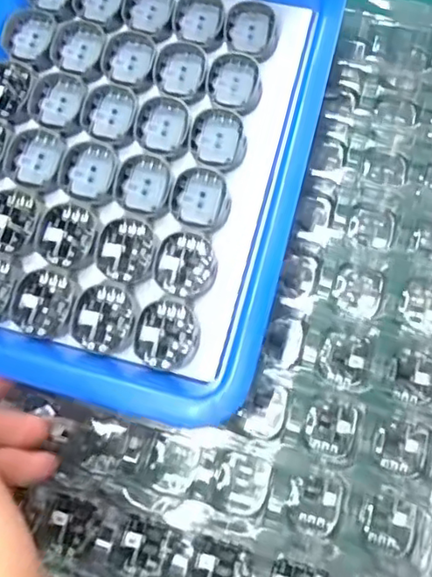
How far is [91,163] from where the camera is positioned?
0.27m

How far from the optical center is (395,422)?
0.937 feet

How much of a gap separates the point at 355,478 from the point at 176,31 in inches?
8.98

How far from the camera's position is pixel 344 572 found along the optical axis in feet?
0.85

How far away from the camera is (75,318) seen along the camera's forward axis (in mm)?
257

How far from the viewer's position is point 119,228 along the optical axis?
0.26m

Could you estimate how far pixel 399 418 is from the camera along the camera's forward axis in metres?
0.29

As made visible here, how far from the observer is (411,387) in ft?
0.94

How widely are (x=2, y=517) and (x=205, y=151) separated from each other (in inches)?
6.23

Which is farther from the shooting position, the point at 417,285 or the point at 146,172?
the point at 417,285

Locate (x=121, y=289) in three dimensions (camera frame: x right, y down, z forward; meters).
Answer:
(-0.039, -0.001, 0.257)

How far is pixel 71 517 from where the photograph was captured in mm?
278

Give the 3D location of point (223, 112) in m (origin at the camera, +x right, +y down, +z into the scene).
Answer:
(0.003, -0.083, 0.265)

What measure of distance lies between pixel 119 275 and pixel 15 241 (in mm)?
49

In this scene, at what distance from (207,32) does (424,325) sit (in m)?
0.18

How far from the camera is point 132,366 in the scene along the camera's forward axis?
0.26 m

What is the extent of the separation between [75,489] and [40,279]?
0.302 ft

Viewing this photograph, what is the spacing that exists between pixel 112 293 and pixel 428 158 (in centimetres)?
17.4

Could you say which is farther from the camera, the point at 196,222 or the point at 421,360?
the point at 421,360

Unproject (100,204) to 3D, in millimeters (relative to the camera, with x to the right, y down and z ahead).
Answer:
(-52, -39, 267)
